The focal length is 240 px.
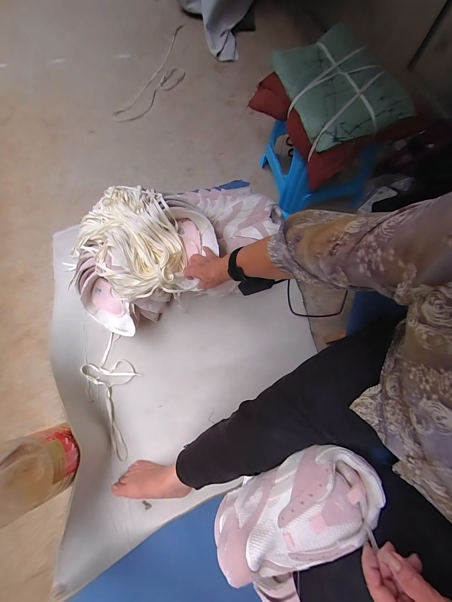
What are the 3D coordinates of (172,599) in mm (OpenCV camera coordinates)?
(-125, 701, 573)

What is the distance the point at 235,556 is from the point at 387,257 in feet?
1.35

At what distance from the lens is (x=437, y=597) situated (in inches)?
9.33

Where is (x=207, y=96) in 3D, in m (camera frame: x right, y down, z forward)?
(-0.082, -0.897, 1.071)

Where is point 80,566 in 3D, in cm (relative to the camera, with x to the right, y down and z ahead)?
(-33.2, 60.9, 55.9)

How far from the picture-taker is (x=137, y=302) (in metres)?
0.67

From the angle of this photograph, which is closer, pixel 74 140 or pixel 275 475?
pixel 275 475

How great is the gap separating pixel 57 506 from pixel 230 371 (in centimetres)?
58.3

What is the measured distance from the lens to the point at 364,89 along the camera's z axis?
582 mm

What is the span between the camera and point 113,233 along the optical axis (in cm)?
58.7

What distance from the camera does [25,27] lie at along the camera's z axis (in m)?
1.20

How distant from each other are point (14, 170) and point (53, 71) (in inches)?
22.65

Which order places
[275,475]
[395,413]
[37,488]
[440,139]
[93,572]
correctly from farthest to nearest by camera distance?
[440,139] > [93,572] > [37,488] > [275,475] > [395,413]

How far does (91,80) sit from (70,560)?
1777 mm

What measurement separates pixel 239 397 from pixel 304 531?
1.294ft

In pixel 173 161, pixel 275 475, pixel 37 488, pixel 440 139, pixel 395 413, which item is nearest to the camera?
pixel 395 413

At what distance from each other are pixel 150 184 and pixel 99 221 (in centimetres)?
37.1

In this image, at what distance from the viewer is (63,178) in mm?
989

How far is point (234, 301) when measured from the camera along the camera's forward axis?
0.78m

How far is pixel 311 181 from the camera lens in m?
0.69

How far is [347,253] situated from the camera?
0.26 m

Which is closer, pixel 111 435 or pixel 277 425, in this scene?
pixel 277 425

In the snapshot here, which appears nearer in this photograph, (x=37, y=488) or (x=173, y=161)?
(x=37, y=488)
